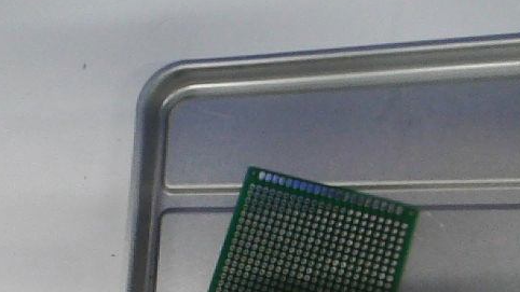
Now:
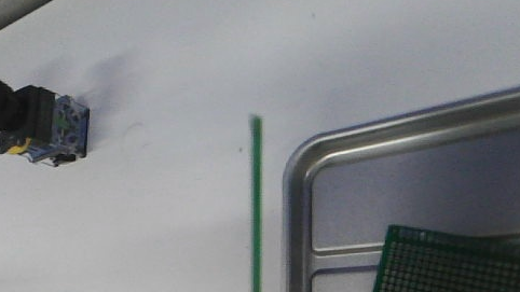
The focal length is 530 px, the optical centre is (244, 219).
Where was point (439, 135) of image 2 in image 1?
[306, 81]
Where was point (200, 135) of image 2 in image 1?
[33, 42]
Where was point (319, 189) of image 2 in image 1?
[177, 121]
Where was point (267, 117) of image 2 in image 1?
[119, 36]
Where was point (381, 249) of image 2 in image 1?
[238, 191]
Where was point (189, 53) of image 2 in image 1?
out of view
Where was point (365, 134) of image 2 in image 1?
[233, 68]
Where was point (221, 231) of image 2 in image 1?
[54, 157]
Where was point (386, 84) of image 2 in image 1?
[257, 22]
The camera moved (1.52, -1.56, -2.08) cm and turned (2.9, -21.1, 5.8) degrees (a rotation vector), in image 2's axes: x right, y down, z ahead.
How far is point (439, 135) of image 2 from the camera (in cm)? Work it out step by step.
Same point in image 1: (306, 81)
Lens distortion: small
With the camera's turn undone = (306, 81) rotated by (-2.9, 21.1, -5.8) degrees = (505, 79)
Shift in x = 505 - 439 = 66 px
Pixels from centre = 505 - 244 = 261 px
Depth = (focal length * move right - pixels from centre * move ahead) / shift = (530 * 1.52 - 261 * (-2.08)) / 66 = (805.6 - (-542.88)) / 66 = 1348.48 / 66 = 20.4 cm
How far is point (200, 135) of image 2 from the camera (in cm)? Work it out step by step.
Same point in image 1: (33, 42)
Lens distortion: small
With the camera's turn undone = (33, 42) rotated by (-2.9, 21.1, -5.8) degrees = (226, 94)
Shift in y = 94 - 135 = -41 px
Pixels from centre = 94 - 219 = -125 px
Depth = (focal length * move down - pixels from centre * move ahead) / shift = (530 * (-1.56) - (-125) * (-2.08)) / (-41) = (-826.8 - 260) / (-41) = -1086.8 / (-41) = 26.5 cm
